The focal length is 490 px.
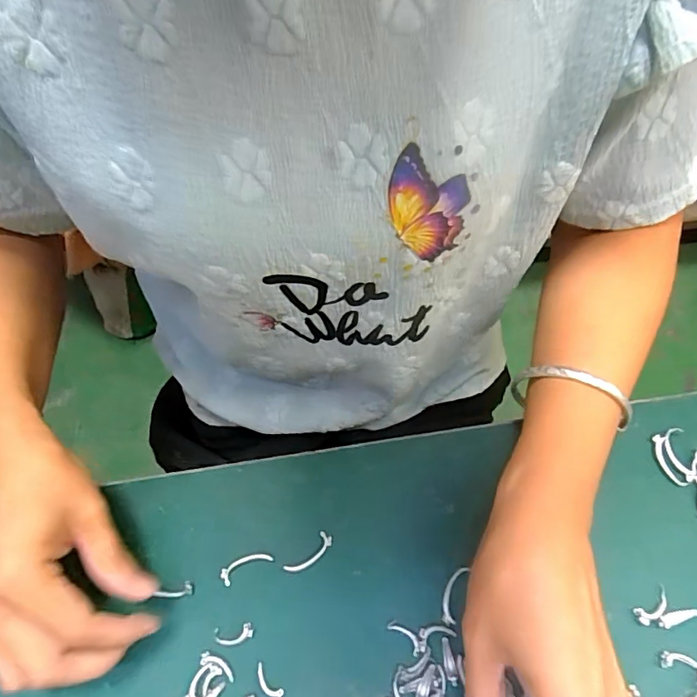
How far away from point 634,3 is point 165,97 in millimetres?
187

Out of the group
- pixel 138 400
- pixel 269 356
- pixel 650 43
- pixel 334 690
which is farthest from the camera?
pixel 138 400

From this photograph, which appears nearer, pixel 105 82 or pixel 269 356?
pixel 105 82

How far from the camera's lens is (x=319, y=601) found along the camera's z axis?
0.273m

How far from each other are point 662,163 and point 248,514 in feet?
1.008

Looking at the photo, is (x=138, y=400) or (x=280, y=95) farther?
(x=138, y=400)

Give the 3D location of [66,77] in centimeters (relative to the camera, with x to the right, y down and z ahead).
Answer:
(-10.9, -10.5, 18.8)

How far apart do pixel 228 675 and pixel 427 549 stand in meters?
0.125

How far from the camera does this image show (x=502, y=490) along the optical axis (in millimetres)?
235

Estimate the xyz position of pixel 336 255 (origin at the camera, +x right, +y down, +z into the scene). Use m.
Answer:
(-0.006, -0.043, 0.227)

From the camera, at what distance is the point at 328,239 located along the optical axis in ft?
0.727

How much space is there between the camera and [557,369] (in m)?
0.266

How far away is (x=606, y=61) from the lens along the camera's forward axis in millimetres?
207

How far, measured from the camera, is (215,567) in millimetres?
281

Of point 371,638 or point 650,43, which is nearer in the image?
point 650,43

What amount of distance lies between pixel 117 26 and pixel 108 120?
0.034m

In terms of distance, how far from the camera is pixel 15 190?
283mm

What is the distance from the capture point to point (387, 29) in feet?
0.596

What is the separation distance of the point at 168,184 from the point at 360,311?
116 millimetres

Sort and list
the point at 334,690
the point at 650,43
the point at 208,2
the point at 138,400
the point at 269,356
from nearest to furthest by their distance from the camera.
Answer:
the point at 208,2, the point at 650,43, the point at 334,690, the point at 269,356, the point at 138,400

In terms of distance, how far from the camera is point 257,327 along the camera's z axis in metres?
0.278

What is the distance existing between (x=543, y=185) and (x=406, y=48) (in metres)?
0.112

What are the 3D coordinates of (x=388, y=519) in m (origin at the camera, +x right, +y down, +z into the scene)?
(0.024, 0.103, 0.293)
